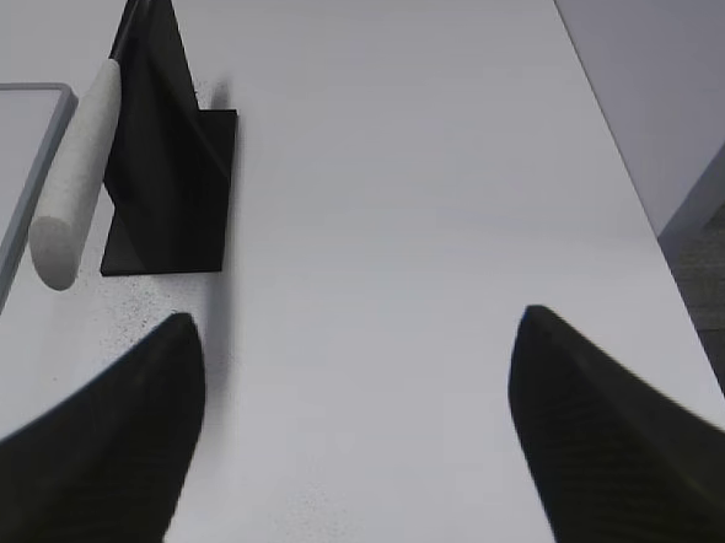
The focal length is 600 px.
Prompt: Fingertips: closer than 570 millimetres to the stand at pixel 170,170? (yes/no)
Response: yes

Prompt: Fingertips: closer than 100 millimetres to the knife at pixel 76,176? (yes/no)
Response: no

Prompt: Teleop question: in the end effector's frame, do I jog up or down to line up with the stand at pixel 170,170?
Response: down

